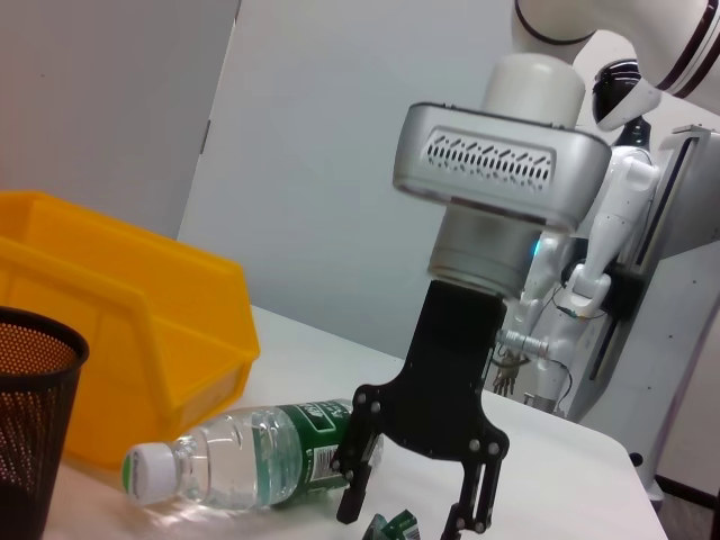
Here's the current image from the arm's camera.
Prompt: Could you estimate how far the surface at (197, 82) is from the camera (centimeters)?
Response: 79.7 cm.

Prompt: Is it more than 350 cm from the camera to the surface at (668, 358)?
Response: No.

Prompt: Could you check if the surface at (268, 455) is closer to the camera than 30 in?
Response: Yes.

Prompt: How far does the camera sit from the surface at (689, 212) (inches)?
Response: 73.5 in.

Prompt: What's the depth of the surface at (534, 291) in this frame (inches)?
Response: 92.8 in.

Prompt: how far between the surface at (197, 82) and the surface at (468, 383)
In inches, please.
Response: 22.1 in.

